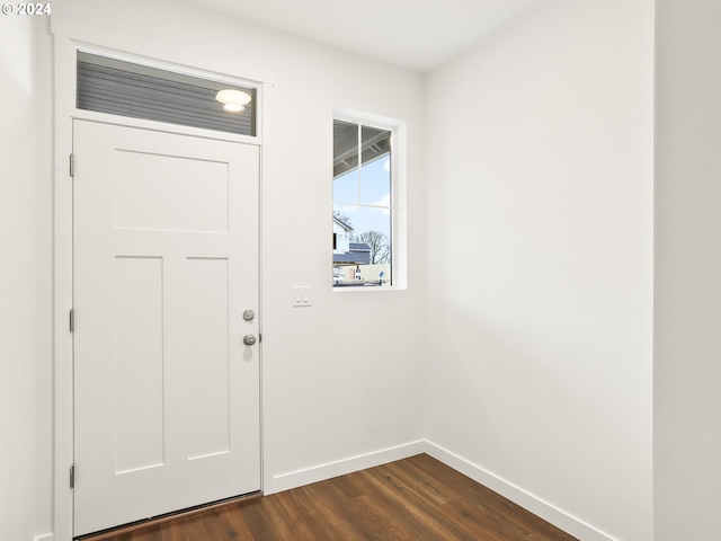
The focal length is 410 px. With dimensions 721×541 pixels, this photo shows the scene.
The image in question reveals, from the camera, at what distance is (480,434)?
2625mm

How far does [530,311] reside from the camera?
233cm

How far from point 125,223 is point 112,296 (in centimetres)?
38

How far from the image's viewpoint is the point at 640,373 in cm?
182

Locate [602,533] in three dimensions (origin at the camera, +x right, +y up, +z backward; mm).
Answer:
(1137, -1238, -1946)

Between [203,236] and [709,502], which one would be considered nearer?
[709,502]

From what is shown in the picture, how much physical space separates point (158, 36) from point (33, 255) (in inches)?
50.2

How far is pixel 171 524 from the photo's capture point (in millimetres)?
2141

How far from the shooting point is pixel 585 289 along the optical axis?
2.05 metres

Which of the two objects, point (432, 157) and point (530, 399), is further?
point (432, 157)

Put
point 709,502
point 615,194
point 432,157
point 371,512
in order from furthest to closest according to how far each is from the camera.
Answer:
1. point 432,157
2. point 371,512
3. point 615,194
4. point 709,502

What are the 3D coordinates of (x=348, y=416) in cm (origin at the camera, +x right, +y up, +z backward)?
(-8, -97, -274)

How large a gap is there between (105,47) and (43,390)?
169 cm

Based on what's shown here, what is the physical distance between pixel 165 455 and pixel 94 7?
230 centimetres

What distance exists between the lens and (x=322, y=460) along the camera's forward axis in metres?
2.64

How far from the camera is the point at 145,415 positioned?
2.15m

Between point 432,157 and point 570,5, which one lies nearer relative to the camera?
point 570,5

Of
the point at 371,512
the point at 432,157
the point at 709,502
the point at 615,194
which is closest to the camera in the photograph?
the point at 709,502

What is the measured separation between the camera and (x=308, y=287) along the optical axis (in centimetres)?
260

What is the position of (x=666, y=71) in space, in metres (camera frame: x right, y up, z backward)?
(0.54, 0.35, -0.73)

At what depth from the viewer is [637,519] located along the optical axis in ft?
5.97

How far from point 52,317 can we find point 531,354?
2449 mm

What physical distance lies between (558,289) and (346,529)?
165 cm
